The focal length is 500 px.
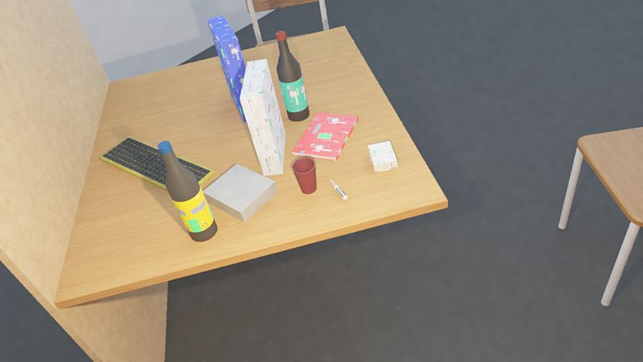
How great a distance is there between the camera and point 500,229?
2.131 meters

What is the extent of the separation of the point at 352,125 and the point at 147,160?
0.676 metres

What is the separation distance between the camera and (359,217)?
4.254 feet

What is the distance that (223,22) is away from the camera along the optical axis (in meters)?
1.631

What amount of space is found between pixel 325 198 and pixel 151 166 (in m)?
0.596

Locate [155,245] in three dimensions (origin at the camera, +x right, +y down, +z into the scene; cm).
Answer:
(-44.8, 17.3, 133.8)

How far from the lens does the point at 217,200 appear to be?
1.375 m

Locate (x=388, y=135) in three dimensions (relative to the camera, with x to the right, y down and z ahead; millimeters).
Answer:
(208, -141, 1534)

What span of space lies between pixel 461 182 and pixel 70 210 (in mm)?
1685

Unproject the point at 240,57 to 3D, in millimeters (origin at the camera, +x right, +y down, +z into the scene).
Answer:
(-258, -392, 1568)

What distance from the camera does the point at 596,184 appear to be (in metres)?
2.236

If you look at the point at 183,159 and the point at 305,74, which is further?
the point at 305,74

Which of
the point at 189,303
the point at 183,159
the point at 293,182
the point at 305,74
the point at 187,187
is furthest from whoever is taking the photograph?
the point at 189,303

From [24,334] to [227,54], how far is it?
153.7 cm

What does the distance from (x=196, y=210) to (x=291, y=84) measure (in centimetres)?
54.4

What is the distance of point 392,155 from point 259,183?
15.16 inches

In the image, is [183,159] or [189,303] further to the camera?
[189,303]

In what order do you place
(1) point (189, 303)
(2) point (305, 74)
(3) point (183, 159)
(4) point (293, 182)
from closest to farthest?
(4) point (293, 182), (3) point (183, 159), (2) point (305, 74), (1) point (189, 303)

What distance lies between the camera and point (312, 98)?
1.759 metres

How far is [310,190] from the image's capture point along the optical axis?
4.535 ft

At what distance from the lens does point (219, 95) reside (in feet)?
6.166

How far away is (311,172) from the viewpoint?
133.9 cm
